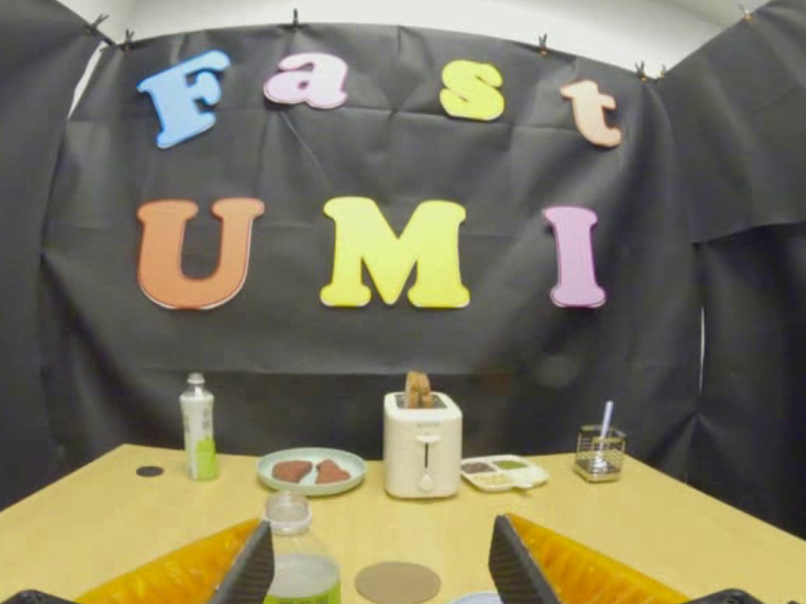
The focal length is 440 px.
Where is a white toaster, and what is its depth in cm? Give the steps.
Pixel: (422, 442)
Opposite edges: (384, 445), (462, 445)
Apparent size = 462 − 384 = 78 px
Physical size ≈ 12.4 cm
Distance from the camera = focal length × physical size / apparent size = 440 × 12.4 / 78 = 69.9 cm
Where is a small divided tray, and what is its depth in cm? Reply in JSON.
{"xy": [505, 472], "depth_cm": 77.0}
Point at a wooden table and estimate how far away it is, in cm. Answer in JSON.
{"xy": [722, 541], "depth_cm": 40.8}
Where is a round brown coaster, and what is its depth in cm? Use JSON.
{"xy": [398, 584], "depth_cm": 40.5}
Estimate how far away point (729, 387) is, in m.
0.937
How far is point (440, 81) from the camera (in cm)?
101.8
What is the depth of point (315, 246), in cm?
97.5
